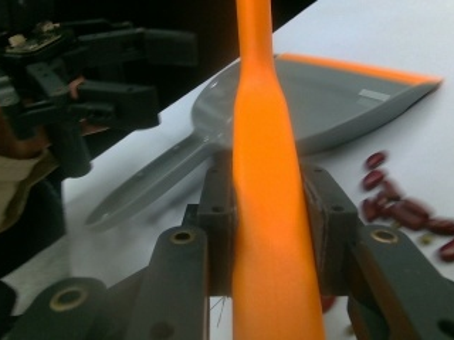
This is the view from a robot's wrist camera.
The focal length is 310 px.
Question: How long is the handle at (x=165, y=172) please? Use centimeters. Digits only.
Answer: 10.0

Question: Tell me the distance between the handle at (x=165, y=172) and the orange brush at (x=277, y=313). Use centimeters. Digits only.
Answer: 16.7

